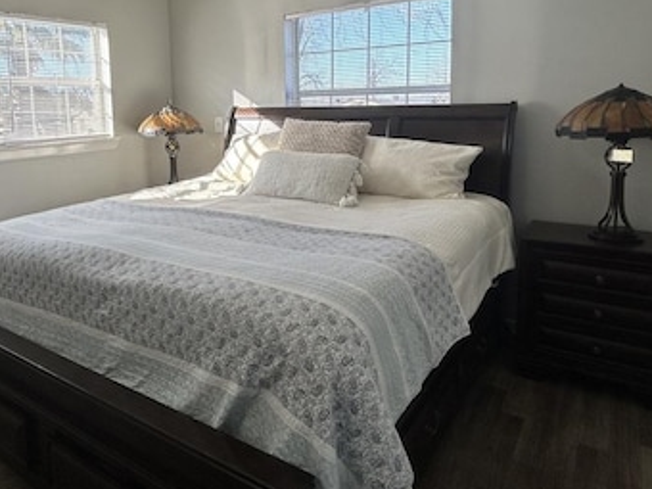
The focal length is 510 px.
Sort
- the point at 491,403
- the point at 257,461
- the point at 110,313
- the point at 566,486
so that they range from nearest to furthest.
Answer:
the point at 257,461, the point at 110,313, the point at 566,486, the point at 491,403

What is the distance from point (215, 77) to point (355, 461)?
321 cm

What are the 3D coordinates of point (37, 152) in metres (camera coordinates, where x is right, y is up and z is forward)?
(-1.89, 0.60, 3.08)

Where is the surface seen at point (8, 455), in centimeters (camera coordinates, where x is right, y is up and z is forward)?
(-113, -74, 182)

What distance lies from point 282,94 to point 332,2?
719 mm

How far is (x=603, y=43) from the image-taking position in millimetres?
2631

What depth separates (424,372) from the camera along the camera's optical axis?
5.48 feet

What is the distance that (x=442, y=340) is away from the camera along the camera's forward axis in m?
1.80

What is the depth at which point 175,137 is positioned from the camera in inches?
153

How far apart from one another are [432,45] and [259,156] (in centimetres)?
124

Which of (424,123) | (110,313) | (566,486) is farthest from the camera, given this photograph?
(424,123)

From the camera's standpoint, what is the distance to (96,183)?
356 centimetres

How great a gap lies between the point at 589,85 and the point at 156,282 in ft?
7.78

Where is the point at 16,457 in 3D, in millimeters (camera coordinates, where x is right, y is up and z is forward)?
(-1087, -731, 1788)

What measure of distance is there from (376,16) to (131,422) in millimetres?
2756

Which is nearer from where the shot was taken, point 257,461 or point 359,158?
point 257,461

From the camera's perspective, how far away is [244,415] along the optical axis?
1.36 meters

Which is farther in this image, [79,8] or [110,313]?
[79,8]

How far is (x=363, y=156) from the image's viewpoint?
289cm

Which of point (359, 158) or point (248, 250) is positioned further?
point (359, 158)

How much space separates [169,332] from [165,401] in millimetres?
185

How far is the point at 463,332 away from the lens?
195 centimetres

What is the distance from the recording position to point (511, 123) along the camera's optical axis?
2826mm
